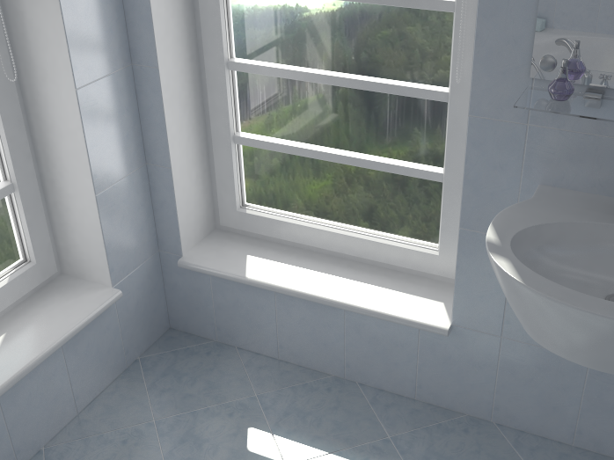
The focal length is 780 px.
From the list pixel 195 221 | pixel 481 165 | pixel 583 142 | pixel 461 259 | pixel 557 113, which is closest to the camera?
pixel 557 113

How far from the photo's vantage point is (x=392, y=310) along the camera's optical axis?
239cm

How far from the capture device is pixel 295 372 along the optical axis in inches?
105

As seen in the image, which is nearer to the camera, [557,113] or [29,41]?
[557,113]

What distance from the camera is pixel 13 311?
245 centimetres

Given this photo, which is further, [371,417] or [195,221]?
[195,221]

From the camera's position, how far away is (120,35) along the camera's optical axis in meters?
2.35

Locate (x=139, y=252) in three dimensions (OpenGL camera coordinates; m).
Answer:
(-0.56, -0.08, -2.65)

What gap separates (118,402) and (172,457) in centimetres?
33

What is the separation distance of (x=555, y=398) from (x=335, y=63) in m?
1.19

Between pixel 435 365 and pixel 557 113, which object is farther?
pixel 435 365

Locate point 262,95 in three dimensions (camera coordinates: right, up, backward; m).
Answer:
(-0.14, 0.43, -2.51)

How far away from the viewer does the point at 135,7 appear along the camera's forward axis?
7.60 ft

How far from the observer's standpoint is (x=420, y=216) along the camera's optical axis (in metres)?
2.45

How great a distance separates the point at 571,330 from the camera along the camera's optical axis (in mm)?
1574

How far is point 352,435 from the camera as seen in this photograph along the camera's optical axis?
240cm

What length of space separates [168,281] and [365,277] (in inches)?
28.6

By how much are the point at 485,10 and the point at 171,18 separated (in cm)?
100

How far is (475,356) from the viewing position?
7.67 feet

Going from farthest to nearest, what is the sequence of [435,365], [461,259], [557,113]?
[435,365], [461,259], [557,113]

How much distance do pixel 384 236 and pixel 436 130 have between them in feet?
1.40

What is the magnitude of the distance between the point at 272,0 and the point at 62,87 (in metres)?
0.66

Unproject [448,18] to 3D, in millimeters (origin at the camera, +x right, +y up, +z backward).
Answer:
(385, 576, -2119)
